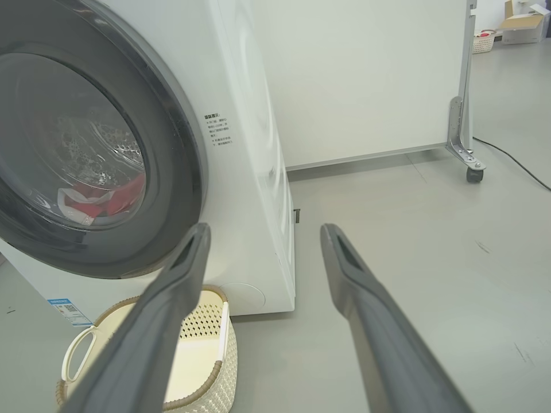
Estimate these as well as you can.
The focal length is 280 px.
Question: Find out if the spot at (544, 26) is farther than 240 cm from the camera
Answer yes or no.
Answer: no

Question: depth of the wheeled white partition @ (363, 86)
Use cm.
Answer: 78 cm

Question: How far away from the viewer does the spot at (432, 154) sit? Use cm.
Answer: 92 cm

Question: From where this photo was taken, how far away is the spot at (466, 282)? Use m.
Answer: 0.52 m

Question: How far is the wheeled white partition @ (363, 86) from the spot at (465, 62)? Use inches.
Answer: 11 in

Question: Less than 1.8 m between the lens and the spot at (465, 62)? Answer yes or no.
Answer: yes

